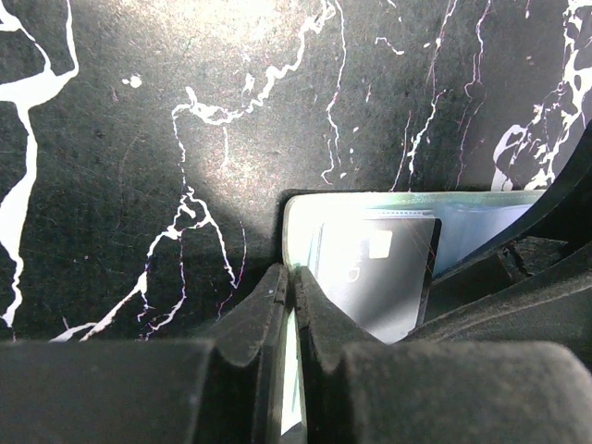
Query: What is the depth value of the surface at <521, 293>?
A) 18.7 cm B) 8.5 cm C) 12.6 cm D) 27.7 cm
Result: C) 12.6 cm
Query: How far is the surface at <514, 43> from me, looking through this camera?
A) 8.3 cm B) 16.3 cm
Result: B) 16.3 cm
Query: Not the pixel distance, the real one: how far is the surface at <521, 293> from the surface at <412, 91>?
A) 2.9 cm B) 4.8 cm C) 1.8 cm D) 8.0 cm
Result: D) 8.0 cm
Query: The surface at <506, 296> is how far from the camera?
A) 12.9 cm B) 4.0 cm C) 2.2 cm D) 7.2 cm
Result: A) 12.9 cm
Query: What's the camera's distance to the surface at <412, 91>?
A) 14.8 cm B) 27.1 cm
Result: A) 14.8 cm
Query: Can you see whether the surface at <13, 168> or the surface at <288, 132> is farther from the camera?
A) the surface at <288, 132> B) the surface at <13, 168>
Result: A) the surface at <288, 132>
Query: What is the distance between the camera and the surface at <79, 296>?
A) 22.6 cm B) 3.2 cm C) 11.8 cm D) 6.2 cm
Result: C) 11.8 cm
